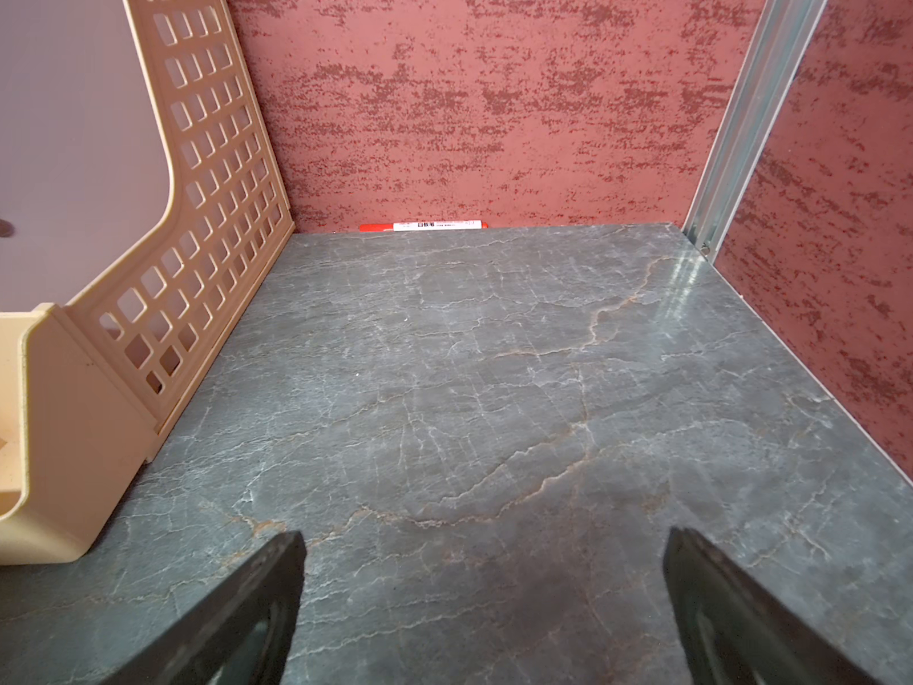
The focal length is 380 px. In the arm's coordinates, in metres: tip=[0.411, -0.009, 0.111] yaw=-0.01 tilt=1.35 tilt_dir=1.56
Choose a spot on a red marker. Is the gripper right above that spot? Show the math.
Red marker: pixel (421, 225)
Spot straight below the gripper: (484, 666)
Offset right in the picture ≈ -0.072 m
Offset up in the picture ≈ 0.372 m
Picture right, in the arm's axes = (cos(yaw), sin(yaw)) = (cos(-0.01), sin(-0.01)) = (1.000, -0.010)
Picture up, in the arm's axes = (-sin(yaw), cos(yaw)) = (0.010, 1.000)
Move = offset right · picture right + offset up · picture up = -0.072 · (1.000, -0.010) + 0.372 · (0.010, 1.000) = (-0.068, 0.373) m
New position = tip + move = (0.411, -0.009) + (-0.068, 0.373) = (0.343, 0.364) m
Distance to move = √((-0.068)² + 0.373²) = 0.379 m
Lined up (within 0.02 m)? 0.379 ≥ 0.02, so no
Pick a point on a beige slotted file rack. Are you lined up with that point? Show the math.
Beige slotted file rack: pixel (46, 427)
Spot straight below the gripper: (484, 666)
Offset right in the picture ≈ -0.189 m
Offset up in the picture ≈ 0.061 m
Picture right, in the arm's axes = (cos(yaw), sin(yaw)) = (cos(-0.01), sin(-0.01)) = (1.000, -0.010)
Picture up, in the arm's axes = (-sin(yaw), cos(yaw)) = (0.010, 1.000)
Move = offset right · picture right + offset up · picture up = -0.189 · (1.000, -0.010) + 0.061 · (0.010, 1.000) = (-0.188, 0.063) m
New position = tip + move = (0.411, -0.009) + (-0.188, 0.063) = (0.223, 0.054) m
Distance to move = √((-0.188)² + 0.063²) = 0.198 m
Lined up (within 0.02 m)? 0.198 ≥ 0.02, so no
